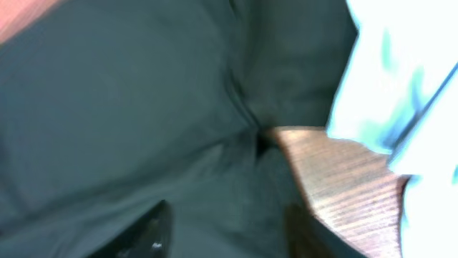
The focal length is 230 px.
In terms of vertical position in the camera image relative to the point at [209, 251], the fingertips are further up.
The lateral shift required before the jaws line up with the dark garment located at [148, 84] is 0.071 metres to the left.
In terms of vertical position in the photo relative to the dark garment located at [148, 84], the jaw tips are further down.
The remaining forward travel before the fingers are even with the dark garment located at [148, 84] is 0.133 metres.
